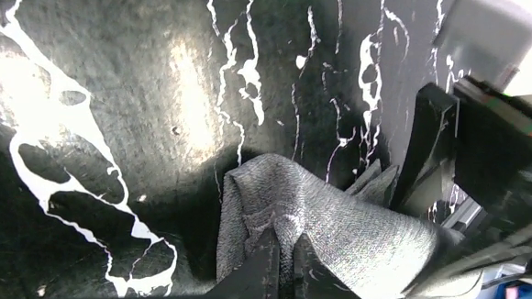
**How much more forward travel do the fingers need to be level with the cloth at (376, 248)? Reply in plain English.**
Measured along the approach axis, the fingertips are short of the cloth at (376, 248) by 1.4 cm.

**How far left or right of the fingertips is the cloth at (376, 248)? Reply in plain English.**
The left-right offset of the cloth at (376, 248) with respect to the end effector is 4.3 cm right.

